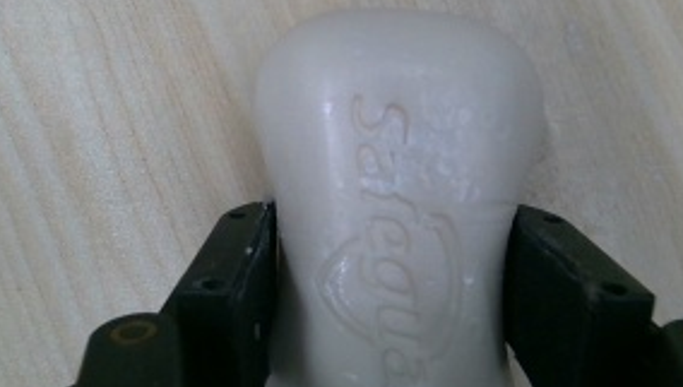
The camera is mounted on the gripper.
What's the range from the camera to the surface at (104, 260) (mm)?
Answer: Its depth is about 112 mm.
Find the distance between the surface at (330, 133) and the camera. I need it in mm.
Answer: I'd say 73 mm.
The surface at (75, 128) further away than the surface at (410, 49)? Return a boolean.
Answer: True
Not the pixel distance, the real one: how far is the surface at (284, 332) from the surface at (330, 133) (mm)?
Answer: roughly 31 mm
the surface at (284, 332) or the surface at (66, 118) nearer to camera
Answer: It looks like the surface at (284, 332) is nearer.
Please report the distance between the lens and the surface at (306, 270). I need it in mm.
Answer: Roughly 75 mm.
